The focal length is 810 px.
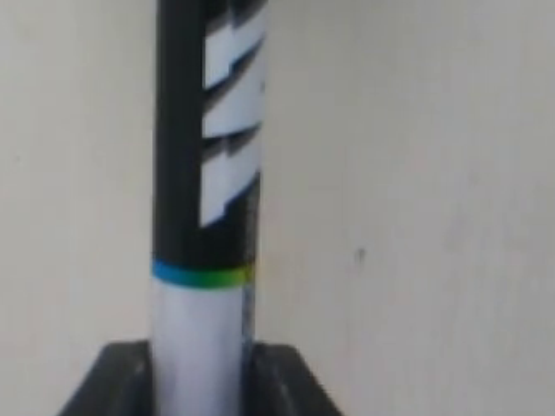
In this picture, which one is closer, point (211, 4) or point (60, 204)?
point (211, 4)

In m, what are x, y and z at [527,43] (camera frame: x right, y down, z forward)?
(0.041, -0.027, 0.140)

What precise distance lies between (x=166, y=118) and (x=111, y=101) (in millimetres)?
75

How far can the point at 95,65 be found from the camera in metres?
0.165

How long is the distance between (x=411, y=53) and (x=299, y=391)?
0.229ft

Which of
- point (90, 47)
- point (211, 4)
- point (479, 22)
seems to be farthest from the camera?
point (90, 47)

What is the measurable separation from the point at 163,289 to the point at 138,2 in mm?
79

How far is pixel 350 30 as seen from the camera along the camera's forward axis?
14.8 cm

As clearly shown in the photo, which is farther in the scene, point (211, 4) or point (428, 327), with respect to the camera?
point (428, 327)

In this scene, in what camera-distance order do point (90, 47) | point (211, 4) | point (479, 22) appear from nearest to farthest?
1. point (211, 4)
2. point (479, 22)
3. point (90, 47)

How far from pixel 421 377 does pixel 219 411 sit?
0.063 m

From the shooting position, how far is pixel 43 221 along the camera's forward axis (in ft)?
0.575

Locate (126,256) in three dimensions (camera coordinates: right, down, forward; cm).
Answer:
(-3.2, 1.0, 17.0)

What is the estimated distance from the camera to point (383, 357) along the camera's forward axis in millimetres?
157

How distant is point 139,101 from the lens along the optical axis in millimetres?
163

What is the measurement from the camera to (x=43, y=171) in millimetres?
173

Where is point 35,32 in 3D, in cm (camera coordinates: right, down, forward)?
(-5.1, -3.7, 16.8)

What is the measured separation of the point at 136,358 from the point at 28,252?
8.1 centimetres

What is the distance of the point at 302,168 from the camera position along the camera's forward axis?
0.509ft

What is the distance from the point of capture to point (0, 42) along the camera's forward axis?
0.171 m

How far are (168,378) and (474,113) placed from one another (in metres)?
0.074

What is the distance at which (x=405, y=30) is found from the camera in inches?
5.72

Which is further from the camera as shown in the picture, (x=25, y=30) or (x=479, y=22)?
(x=25, y=30)
